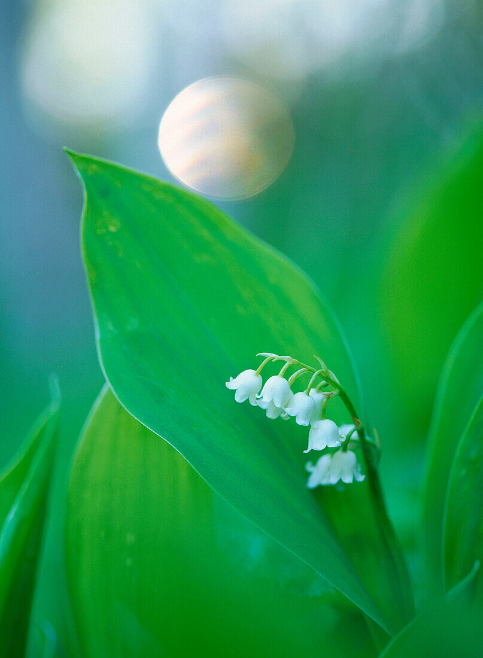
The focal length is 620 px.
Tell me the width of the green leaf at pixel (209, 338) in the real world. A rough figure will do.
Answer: about 6 centimetres
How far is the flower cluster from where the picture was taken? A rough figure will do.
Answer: about 16 centimetres
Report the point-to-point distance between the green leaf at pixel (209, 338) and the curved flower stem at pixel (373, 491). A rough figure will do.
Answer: about 6 centimetres
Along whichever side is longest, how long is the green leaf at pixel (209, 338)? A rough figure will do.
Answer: about 15 centimetres
